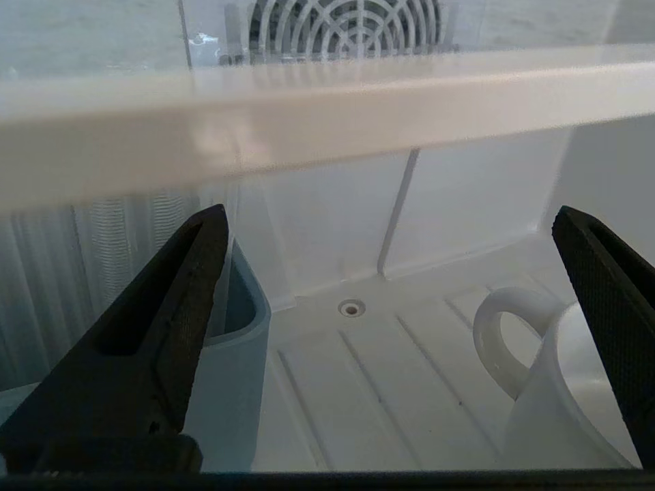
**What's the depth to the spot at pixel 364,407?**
174 millimeters.

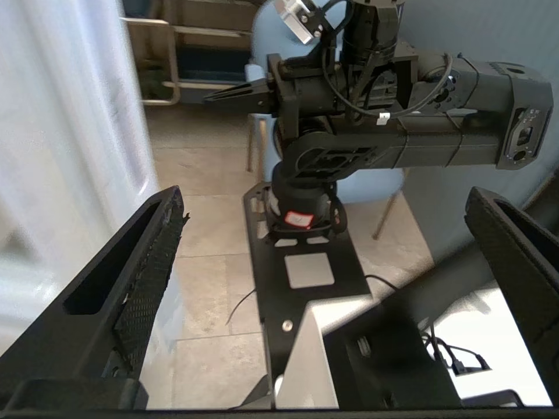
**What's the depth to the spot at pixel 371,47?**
384 millimeters.

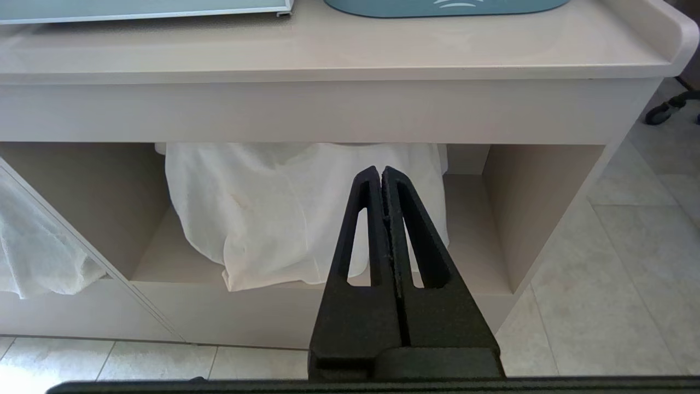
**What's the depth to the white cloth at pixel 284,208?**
661 millimeters.

